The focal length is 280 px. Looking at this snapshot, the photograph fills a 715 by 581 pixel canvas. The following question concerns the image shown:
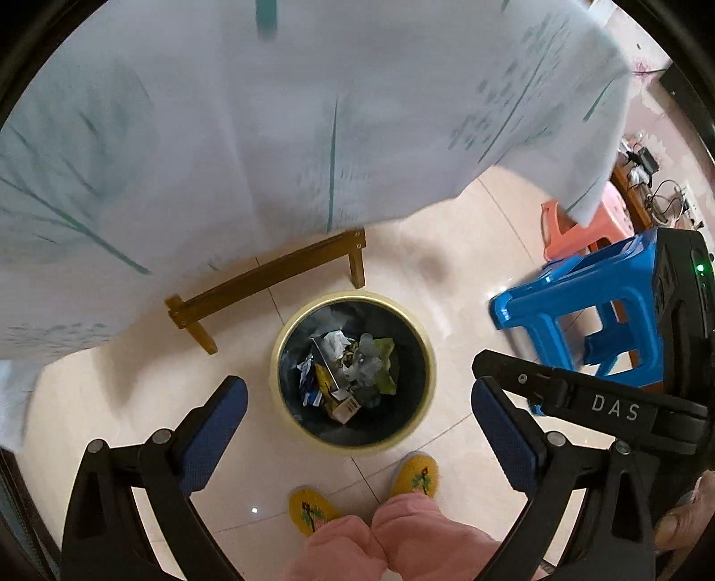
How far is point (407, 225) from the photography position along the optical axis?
74.2 centimetres

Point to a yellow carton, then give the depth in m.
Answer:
(325, 380), 0.485 m

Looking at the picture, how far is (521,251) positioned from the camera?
78.7 cm

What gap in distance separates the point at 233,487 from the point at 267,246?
2.035 feet

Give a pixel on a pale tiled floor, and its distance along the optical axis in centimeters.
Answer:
(452, 286), 71.0 centimeters

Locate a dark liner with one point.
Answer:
[411,357]

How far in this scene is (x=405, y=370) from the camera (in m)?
0.467

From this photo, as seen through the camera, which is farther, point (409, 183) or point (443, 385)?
point (443, 385)

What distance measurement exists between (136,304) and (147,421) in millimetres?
605

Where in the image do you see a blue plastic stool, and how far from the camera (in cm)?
(579, 304), 44.0 cm

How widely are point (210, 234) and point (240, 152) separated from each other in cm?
5.3

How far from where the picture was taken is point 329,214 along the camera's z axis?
6.53 inches

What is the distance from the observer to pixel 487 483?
0.571m

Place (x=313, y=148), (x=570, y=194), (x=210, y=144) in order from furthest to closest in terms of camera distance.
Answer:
(x=570, y=194), (x=313, y=148), (x=210, y=144)

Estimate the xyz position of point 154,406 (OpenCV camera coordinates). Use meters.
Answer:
(-0.501, 0.259, 0.514)

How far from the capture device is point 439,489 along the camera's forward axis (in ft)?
1.824

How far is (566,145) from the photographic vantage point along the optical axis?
0.186 metres

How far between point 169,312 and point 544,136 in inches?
24.37

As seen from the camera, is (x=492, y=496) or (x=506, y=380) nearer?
(x=506, y=380)

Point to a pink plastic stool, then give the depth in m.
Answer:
[565,237], 0.710 m

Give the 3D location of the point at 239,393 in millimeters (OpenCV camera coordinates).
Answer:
(-47, 37, 100)

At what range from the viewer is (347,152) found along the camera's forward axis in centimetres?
11.7
